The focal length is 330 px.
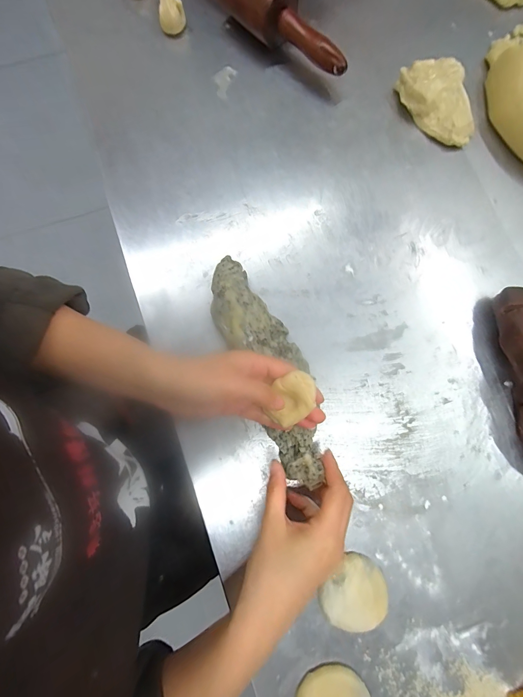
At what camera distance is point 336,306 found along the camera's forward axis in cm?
37.3

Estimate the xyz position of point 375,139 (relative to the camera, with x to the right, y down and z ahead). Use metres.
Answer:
(0.144, -0.265, 0.413)

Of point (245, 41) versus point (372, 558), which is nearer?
point (372, 558)

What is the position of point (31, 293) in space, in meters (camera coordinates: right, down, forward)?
(-0.189, -0.045, 0.267)

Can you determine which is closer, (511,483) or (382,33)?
(511,483)

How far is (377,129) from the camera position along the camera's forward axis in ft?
1.361

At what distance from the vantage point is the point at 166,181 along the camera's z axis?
40.0 cm

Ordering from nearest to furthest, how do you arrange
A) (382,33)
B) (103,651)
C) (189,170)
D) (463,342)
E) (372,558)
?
1. (103,651)
2. (372,558)
3. (463,342)
4. (189,170)
5. (382,33)

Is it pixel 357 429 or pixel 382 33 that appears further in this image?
pixel 382 33

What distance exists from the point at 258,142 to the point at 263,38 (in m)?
0.145

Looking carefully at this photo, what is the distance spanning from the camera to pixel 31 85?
4.237ft

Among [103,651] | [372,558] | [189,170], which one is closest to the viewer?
[103,651]

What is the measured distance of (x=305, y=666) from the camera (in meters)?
0.314

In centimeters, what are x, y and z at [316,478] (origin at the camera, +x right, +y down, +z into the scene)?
(5.1, 12.0, 30.2)

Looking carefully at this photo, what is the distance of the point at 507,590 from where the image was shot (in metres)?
0.324

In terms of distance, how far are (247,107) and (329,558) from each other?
0.514 meters

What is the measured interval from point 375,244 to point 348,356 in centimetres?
14.2

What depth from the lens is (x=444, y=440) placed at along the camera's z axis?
35.0 centimetres

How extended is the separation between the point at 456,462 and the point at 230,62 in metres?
0.567

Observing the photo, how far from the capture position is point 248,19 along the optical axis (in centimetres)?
41.8

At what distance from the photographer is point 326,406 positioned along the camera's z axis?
1.168 ft

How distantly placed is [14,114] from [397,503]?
1819 millimetres

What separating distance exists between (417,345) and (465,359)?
0.056 meters
